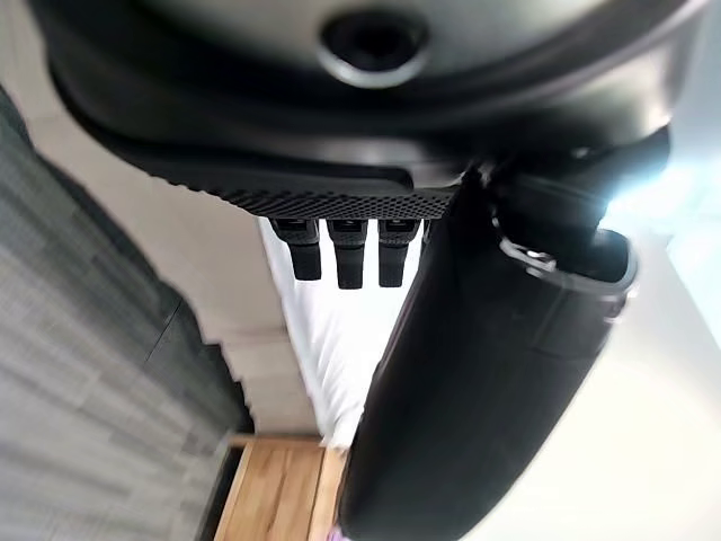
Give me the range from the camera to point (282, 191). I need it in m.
0.074 metres
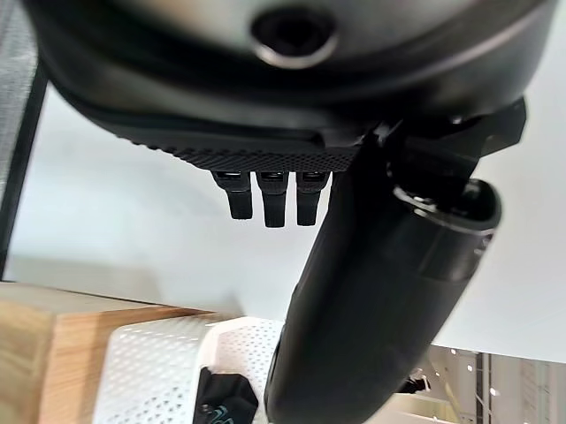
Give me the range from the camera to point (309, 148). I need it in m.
0.070 metres
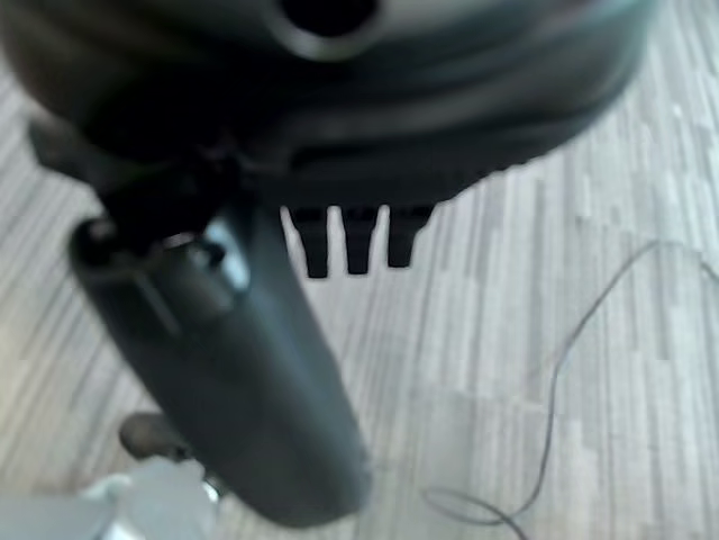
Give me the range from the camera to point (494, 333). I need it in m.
0.696 metres
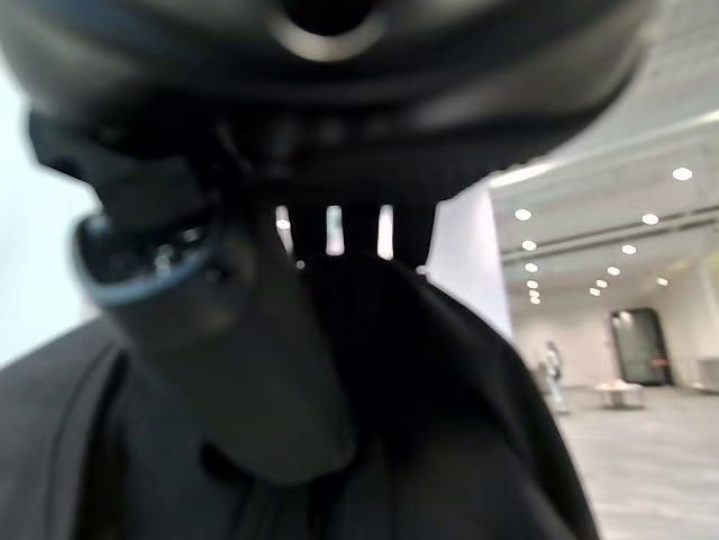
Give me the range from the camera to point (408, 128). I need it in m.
0.058 metres
